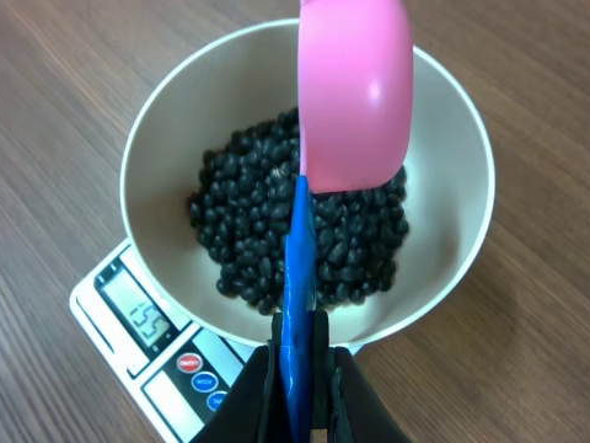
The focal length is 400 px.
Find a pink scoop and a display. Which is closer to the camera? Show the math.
Pink scoop: at (353, 35), depth ≈ 11.5 cm
Display: at (134, 305), depth ≈ 24.6 cm
Compare the depths: 11.5 < 24.6
Closer to the camera: pink scoop
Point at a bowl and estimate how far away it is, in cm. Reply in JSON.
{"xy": [230, 87], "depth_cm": 22.6}
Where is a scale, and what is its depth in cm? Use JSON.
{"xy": [176, 364], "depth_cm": 23.2}
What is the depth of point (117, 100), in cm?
32.5
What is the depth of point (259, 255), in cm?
21.1
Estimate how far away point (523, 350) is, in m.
0.241
